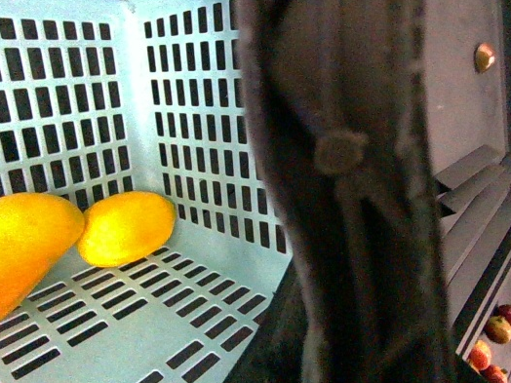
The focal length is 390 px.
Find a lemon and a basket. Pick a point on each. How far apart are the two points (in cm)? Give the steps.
Lemon: pixel (130, 224), depth ≈ 28.9 cm
Basket: pixel (108, 75), depth ≈ 30.4 cm
Offset in the image plane ≈ 11.7 cm
Depth offset = 30.4 - 28.9 = 1.5 cm
Straight-line distance = sqrt(offset in the image plane^2 + depth offset^2) = sqrt(11.7^2 + 1.5^2) = 11.8 cm
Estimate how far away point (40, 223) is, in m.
0.25
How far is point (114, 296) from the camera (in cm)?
26.8
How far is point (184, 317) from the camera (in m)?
0.26
